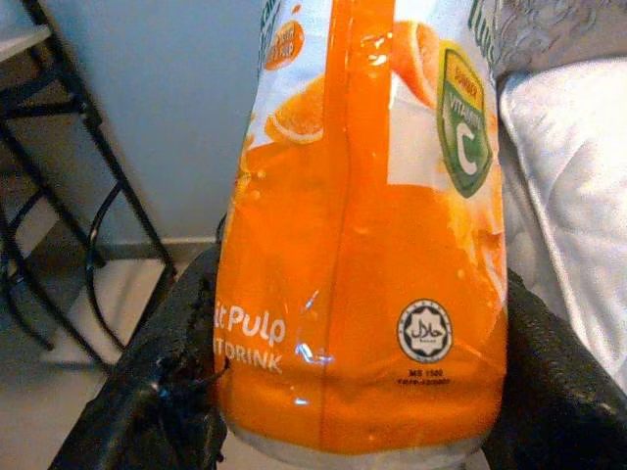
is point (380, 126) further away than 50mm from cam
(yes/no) yes
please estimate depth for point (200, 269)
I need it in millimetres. 77
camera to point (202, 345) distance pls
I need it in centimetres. 6.5
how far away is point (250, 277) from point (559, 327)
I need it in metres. 0.051
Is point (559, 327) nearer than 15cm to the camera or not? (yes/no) yes
